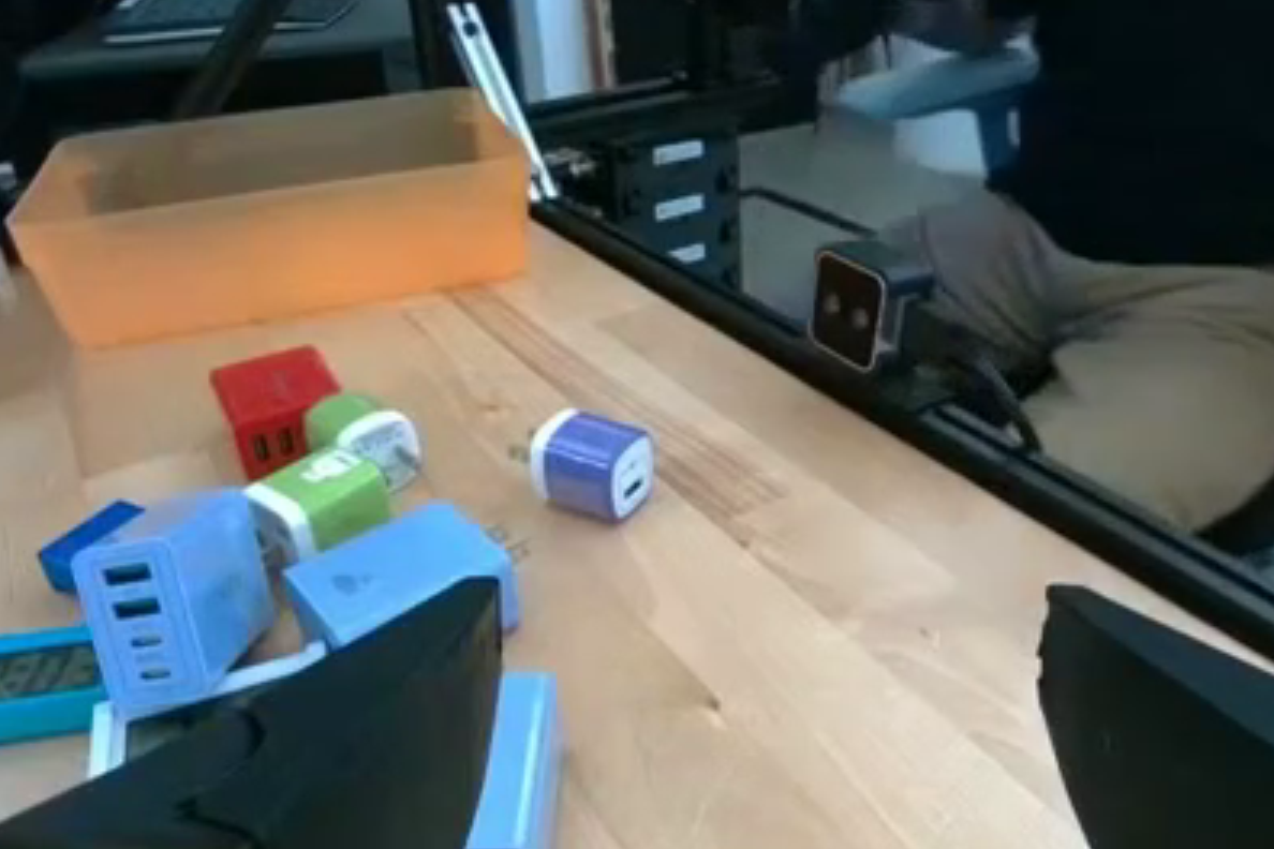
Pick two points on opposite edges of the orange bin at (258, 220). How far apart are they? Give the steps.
Physical size ≈ 24.3 cm
Edge pixels: (18, 251), (524, 179)
Size in the image = √((524 − 18)² + (251 − 179)²) = 511 px
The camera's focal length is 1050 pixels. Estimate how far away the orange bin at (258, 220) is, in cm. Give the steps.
Depth = focal length × physical size / size in the image = 1050 × 24.3 / 511 = 49.9 cm
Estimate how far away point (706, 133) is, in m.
0.846
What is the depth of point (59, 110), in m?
0.894
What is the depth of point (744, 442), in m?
0.416
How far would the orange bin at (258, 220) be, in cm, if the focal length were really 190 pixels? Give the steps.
Depth = focal length × physical size / size in the image = 190 × 24.3 / 511 = 9.0 cm
